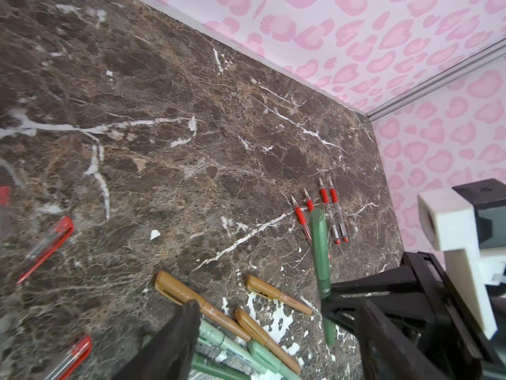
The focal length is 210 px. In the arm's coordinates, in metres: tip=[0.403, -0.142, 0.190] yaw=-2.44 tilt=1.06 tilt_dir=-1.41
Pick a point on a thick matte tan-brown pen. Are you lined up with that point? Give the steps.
Thick matte tan-brown pen: at (168, 285)
Where the gripper would land if it went straight down: (161, 293)
Offset right in the picture: about 0.003 m
Offset up in the picture: about 0.007 m
Picture right, in the arm's axes = (cos(yaw), sin(yaw)) = (cos(-2.44), sin(-2.44)) = (-0.764, -0.645)
Picture up, in the arm's axes = (-sin(yaw), cos(yaw)) = (0.645, -0.764)
Move = offset right * picture right + offset up * picture up = 0.003 * (-0.764, -0.645) + 0.007 * (0.645, -0.764) = (0.002, -0.007) m
Goal = tip + move = (0.403, -0.142) + (0.002, -0.007) = (0.405, -0.149) m
Length of the move = sqrt(0.002^2 + (-0.007)^2) = 0.007 m
Lined up (within 0.02 m)? 0.007 < 0.02, so yes
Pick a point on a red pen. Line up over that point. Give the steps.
Red pen: at (323, 192)
Where the gripper would land if it went straight down: (161, 293)
Offset right in the picture: about 0.286 m
Offset up in the picture: about 0.173 m
Picture right, in the arm's axes = (cos(yaw), sin(yaw)) = (cos(-2.44), sin(-2.44)) = (-0.764, -0.645)
Picture up, in the arm's axes = (-sin(yaw), cos(yaw)) = (0.645, -0.764)
Move = offset right * picture right + offset up * picture up = 0.286 * (-0.764, -0.645) + 0.173 * (0.645, -0.764) = (-0.107, -0.317) m
Goal = tip + move = (0.403, -0.142) + (-0.107, -0.317) = (0.296, -0.459) m
Length of the move = sqrt((-0.107)^2 + (-0.317)^2) = 0.335 m
Lined up before the move (within 0.02 m)? 0.335 >= 0.02, so no
